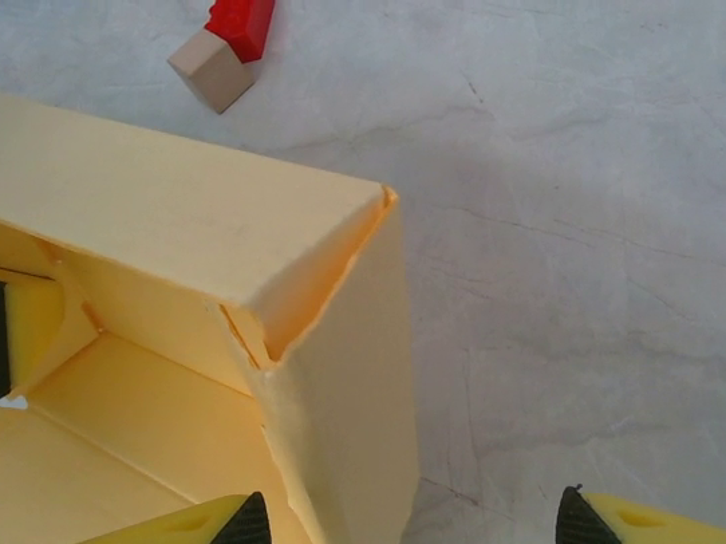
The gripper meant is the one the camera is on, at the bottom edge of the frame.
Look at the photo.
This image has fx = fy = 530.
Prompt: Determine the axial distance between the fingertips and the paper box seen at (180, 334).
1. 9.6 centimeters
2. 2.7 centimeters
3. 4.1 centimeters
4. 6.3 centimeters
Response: 1

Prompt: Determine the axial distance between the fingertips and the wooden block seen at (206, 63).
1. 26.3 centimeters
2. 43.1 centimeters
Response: 1

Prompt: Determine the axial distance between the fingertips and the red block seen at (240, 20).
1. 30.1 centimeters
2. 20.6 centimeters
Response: 1

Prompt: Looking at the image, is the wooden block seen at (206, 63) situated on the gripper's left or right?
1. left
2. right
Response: 1

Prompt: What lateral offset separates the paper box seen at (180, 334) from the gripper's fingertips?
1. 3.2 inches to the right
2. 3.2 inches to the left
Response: 2

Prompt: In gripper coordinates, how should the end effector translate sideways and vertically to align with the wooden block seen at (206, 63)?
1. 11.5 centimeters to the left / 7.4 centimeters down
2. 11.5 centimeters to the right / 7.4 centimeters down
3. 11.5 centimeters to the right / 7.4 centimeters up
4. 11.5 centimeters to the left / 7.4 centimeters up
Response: 4

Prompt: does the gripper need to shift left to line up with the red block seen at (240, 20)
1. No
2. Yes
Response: 2

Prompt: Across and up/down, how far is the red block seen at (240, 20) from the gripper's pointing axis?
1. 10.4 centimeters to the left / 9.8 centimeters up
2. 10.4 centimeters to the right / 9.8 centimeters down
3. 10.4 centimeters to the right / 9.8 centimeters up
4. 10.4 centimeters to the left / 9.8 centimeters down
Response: 1

